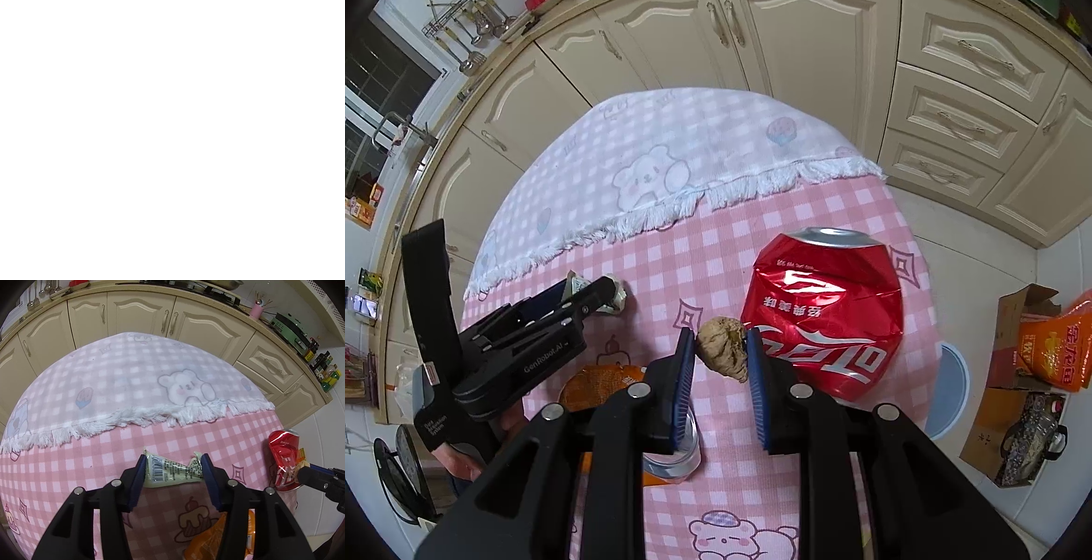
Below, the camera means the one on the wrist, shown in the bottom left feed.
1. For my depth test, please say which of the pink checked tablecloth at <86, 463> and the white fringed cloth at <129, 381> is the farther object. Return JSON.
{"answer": "white fringed cloth"}
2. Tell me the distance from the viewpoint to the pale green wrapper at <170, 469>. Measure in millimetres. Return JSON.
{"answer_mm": 125}
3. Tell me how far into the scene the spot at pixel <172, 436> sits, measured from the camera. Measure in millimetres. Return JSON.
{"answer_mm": 150}
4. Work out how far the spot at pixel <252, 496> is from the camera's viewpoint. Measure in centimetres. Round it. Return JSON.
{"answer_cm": 6}
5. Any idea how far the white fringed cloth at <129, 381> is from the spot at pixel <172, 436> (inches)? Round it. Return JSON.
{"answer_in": 4}
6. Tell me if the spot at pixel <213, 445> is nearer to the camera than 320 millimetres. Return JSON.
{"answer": true}
